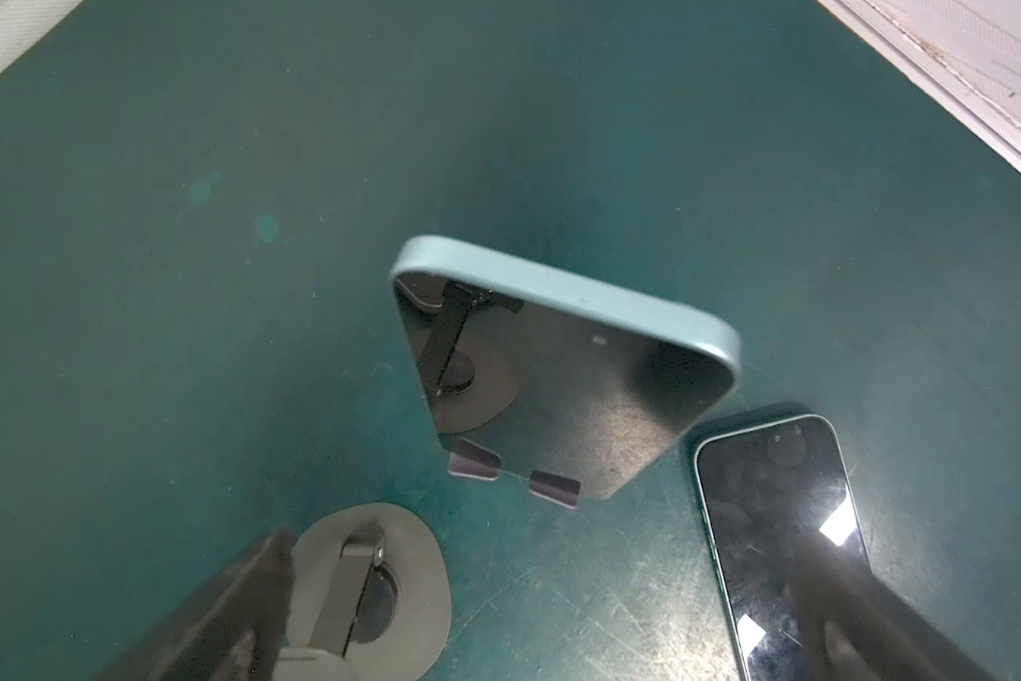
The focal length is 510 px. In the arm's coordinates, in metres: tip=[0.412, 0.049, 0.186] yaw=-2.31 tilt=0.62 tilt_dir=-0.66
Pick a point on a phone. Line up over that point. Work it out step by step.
Phone: pixel (768, 469)
Going straight down, the gripper lands at: (551, 467)
Error right in the picture ≈ 0.106 m
Error up in the picture ≈ -0.016 m
Picture right, in the arm's axes = (cos(yaw), sin(yaw)) = (cos(-2.31), sin(-2.31)) = (-0.674, -0.739)
Picture up, in the arm's axes = (-sin(yaw), cos(yaw)) = (0.739, -0.674)
Move = error right × picture right + error up × picture up = 0.106 × (-0.674, -0.739) + (-0.016) × (0.739, -0.674) = (-0.083, -0.068) m
Target = tip + move = (0.412, 0.049) + (-0.083, -0.068) = (0.329, -0.019) m
Distance to move = √((-0.083)² + (-0.068)²) = 0.107 m
Lined up before moving (within 0.02 m)? 0.107 ≥ 0.02, so no
